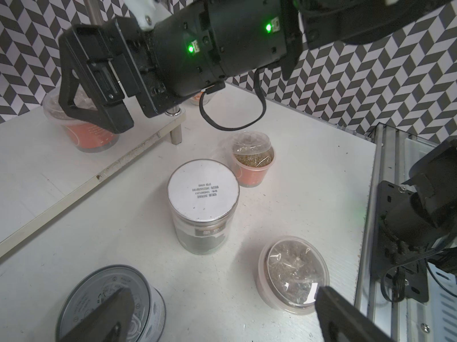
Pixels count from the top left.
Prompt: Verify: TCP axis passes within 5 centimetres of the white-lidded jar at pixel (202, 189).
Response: Yes

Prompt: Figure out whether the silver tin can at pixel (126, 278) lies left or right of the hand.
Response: Left

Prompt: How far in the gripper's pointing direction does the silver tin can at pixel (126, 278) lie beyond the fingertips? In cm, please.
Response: Approximately 5.8 centimetres

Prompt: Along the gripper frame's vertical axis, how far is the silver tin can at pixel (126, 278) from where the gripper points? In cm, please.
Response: 6.8 centimetres down

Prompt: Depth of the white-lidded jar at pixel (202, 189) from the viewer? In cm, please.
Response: Approximately 21.9 centimetres

